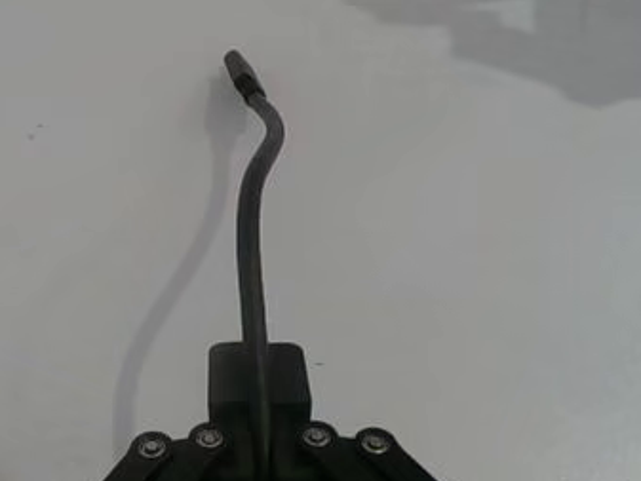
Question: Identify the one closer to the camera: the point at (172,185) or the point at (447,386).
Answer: The point at (447,386).

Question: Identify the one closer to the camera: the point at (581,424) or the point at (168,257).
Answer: The point at (581,424).

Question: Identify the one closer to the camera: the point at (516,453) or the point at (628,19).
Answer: The point at (516,453).

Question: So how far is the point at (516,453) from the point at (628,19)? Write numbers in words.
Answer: Seventeen centimetres.

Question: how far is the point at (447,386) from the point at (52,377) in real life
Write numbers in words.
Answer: Eleven centimetres.

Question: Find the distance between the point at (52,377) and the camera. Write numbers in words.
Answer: Twenty-one centimetres.

